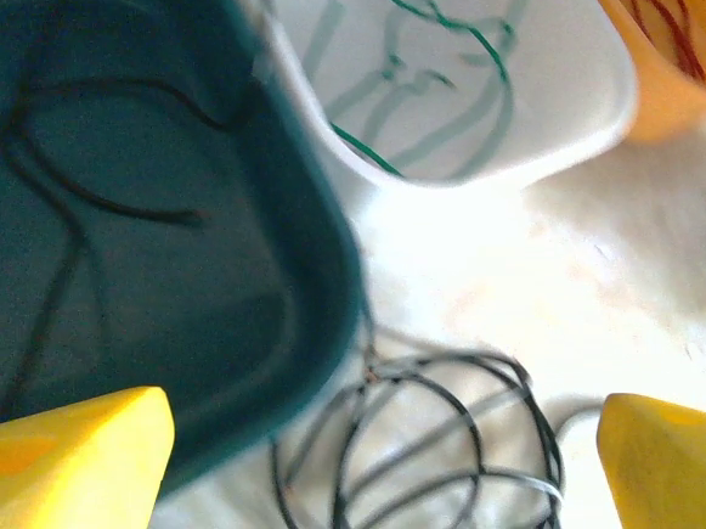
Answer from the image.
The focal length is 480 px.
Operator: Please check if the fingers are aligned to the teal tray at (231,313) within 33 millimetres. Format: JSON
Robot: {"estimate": false}
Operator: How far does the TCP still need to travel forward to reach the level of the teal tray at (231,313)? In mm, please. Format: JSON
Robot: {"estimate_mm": 99}
